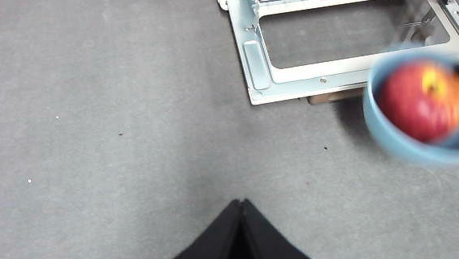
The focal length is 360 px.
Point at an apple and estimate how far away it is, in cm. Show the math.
Position in the image: (424, 98)
Edge pixels: (396, 69), (455, 129)
Size in the image = sqrt((455 - 396)**2 + (129 - 69)**2) = 84 px
Real size ~ 7.5 cm
Depth = focal length * real size / size in the image = 360 * 7.5 / 84 = 32.1 cm
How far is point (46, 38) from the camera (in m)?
0.485
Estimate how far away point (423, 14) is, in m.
0.512
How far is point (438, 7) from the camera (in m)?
0.460
